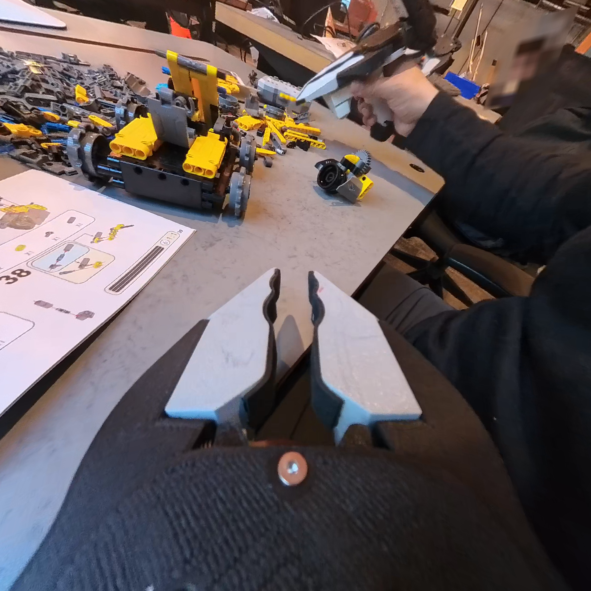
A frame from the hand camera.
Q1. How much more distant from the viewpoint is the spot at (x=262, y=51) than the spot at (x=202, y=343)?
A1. 57.9 centimetres

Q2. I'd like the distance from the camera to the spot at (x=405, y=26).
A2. 31.7 centimetres

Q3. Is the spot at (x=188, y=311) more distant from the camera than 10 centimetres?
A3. yes

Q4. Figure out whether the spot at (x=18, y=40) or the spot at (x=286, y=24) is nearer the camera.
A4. the spot at (x=18, y=40)

